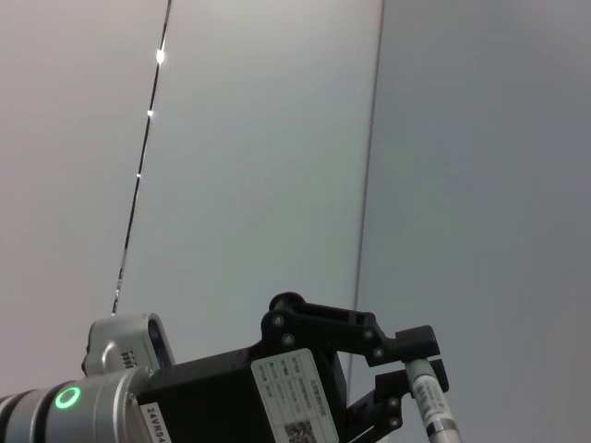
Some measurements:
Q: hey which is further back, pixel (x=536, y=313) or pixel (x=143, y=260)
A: Pixel (x=143, y=260).
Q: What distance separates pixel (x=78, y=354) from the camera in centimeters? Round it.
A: Somewhere near 73 cm.
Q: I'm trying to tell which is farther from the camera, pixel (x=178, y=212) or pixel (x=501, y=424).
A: Farther: pixel (x=178, y=212)
